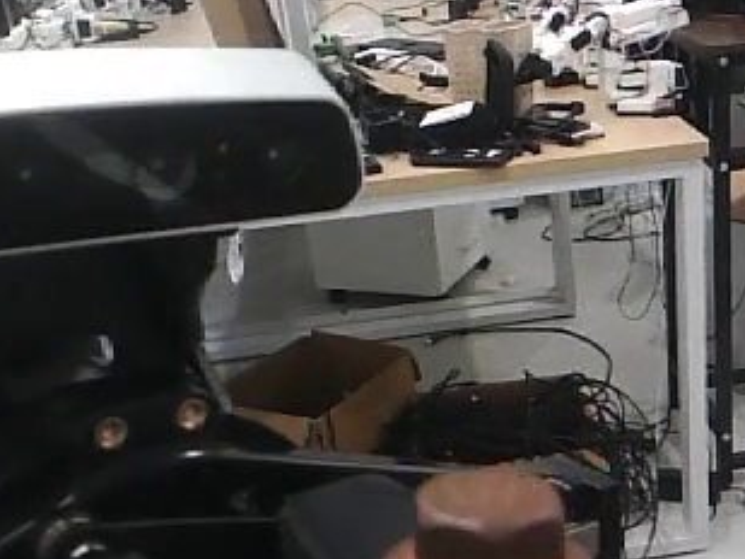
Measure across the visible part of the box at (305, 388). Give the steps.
True size ≈ 34.8 cm
Opposite edges: (233, 376), (405, 405)
Size in the image = √((405 − 233)² + (405 − 376)²) = 174 px
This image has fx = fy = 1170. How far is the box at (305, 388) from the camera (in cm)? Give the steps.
Depth = focal length × true size / size in the image = 1170 × 34.8 / 174 = 234.0 cm
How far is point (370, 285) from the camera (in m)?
3.27
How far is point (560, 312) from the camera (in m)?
3.10
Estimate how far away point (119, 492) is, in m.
0.17
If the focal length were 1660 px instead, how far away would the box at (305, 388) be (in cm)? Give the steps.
Depth = focal length × true size / size in the image = 1660 × 34.8 / 174 = 332.0 cm
